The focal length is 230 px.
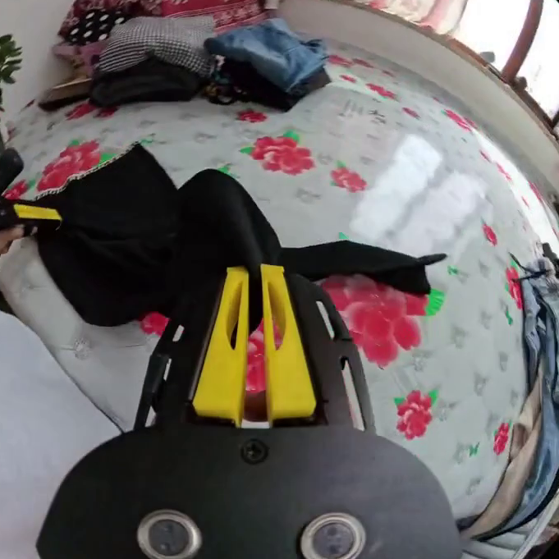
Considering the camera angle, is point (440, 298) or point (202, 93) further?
point (202, 93)

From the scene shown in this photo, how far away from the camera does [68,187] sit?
0.511 meters

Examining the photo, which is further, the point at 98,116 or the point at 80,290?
the point at 98,116

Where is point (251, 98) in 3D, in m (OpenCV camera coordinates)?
(-0.096, -0.795, 0.830)

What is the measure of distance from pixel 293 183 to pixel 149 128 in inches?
24.24

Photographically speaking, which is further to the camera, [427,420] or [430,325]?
[430,325]

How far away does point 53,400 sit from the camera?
31.2cm

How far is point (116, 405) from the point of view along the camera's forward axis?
359 mm

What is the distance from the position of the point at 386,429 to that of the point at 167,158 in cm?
97.6

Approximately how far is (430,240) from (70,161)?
4.394 ft

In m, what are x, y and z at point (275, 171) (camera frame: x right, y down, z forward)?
(-0.006, -0.336, 0.674)

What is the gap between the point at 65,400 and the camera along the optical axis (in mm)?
323

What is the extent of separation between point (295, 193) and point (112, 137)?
0.765 meters

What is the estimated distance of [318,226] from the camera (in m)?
0.612

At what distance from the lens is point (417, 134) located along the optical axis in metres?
0.979

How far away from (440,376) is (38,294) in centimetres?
108.7

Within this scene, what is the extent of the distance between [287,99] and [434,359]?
3.441 feet

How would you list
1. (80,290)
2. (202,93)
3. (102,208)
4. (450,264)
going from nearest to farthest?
(80,290), (102,208), (450,264), (202,93)

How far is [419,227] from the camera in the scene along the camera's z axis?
0.688 meters

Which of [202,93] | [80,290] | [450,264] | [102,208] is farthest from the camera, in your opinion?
[202,93]

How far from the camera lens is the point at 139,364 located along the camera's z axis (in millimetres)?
402

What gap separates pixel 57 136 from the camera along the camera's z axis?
24.50 inches

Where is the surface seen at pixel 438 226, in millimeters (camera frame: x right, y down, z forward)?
(573, -182, 713)
